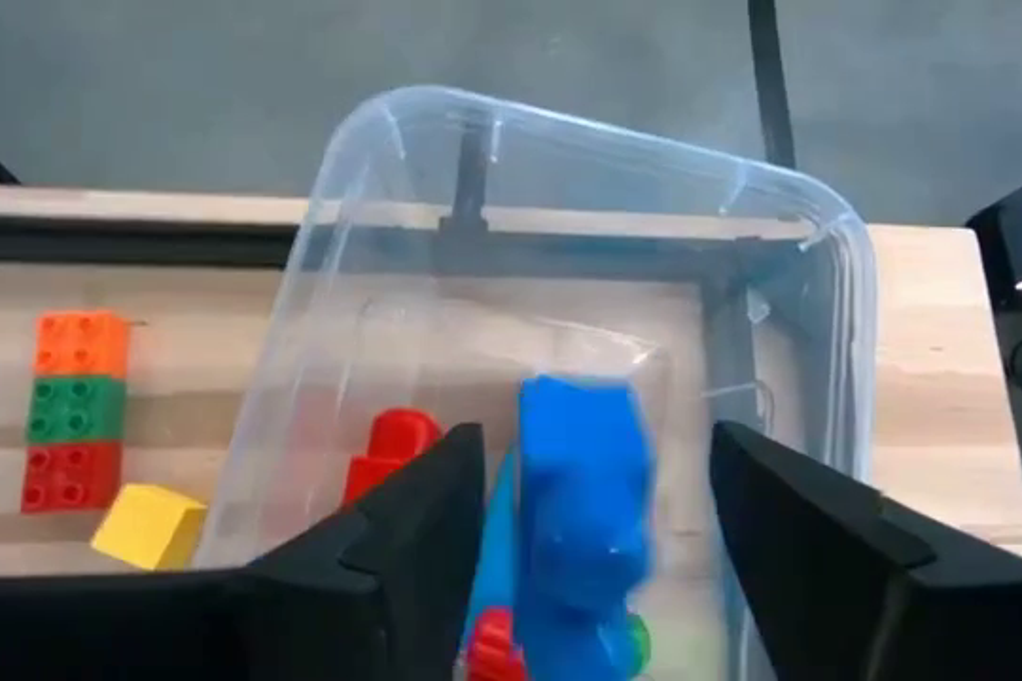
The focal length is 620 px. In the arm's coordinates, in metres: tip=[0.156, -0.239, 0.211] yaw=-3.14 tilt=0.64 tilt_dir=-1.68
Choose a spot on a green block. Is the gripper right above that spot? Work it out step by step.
Green block: at (78, 403)
Where the gripper would land: (531, 491)
Offset right in the image ~ -0.220 m
Offset up in the image ~ 0.037 m
Image right, in the arm's axes = (cos(yaw), sin(yaw)) = (cos(-3.14), sin(-3.14)) = (-1.000, -0.002)
Image up, in the arm's axes = (-sin(yaw), cos(yaw)) = (0.002, -1.000)
Move = offset right * image right + offset up * image up = -0.220 * (-1.000, -0.002) + 0.037 * (0.002, -1.000) = (0.220, -0.037) m
Target = tip + move = (0.156, -0.239) + (0.220, -0.037) = (0.376, -0.276) m
Distance to move = sqrt(0.220**2 + (-0.037)**2) = 0.223 m
Lined up (within 0.02 m)? 0.223 >= 0.02, so no
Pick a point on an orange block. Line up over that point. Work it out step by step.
Orange block: at (84, 337)
Where the gripper would land: (531, 491)
Offset right in the image ~ -0.223 m
Offset up in the image ~ 0.069 m
Image right, in the arm's axes = (cos(yaw), sin(yaw)) = (cos(-3.14), sin(-3.14)) = (-1.000, -0.002)
Image up, in the arm's axes = (-sin(yaw), cos(yaw)) = (0.002, -1.000)
Move = offset right * image right + offset up * image up = -0.223 * (-1.000, -0.002) + 0.069 * (0.002, -1.000) = (0.223, -0.069) m
Target = tip + move = (0.156, -0.239) + (0.223, -0.069) = (0.379, -0.308) m
Distance to move = sqrt(0.223**2 + (-0.069)**2) = 0.233 m
Lined up already (within 0.02 m)? 0.233 >= 0.02, so no
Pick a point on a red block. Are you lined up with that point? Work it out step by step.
Red block: at (70, 479)
Where the gripper would land: (531, 491)
Offset right in the image ~ -0.217 m
Offset up in the image ~ 0.001 m
Image right, in the arm's axes = (cos(yaw), sin(yaw)) = (cos(-3.14), sin(-3.14)) = (-1.000, -0.002)
Image up, in the arm's axes = (-sin(yaw), cos(yaw)) = (0.002, -1.000)
Move = offset right * image right + offset up * image up = -0.217 * (-1.000, -0.002) + 0.001 * (0.002, -1.000) = (0.217, -0.001) m
Target = tip + move = (0.156, -0.239) + (0.217, -0.001) = (0.373, -0.240) m
Distance to move = sqrt(0.217**2 + (-0.001)**2) = 0.217 m
Lined up (within 0.02 m)? 0.217 >= 0.02, so no
